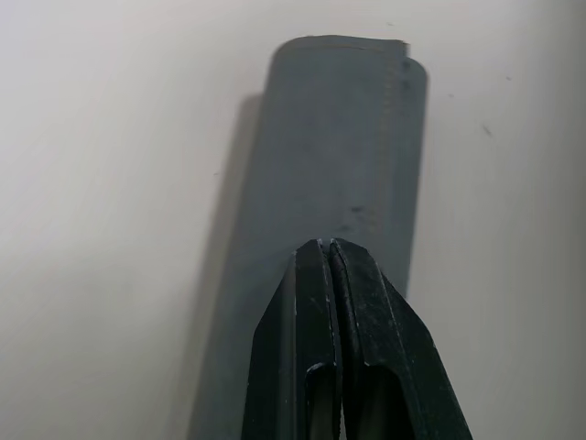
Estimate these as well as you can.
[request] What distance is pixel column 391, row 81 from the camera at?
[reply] 114 millimeters
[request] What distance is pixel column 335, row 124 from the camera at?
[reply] 111 millimeters
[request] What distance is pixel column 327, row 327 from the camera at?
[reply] 62 millimeters
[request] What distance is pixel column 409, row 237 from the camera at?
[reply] 112 millimeters
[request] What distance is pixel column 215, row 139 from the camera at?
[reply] 147 millimeters
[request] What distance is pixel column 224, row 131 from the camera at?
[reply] 148 millimeters
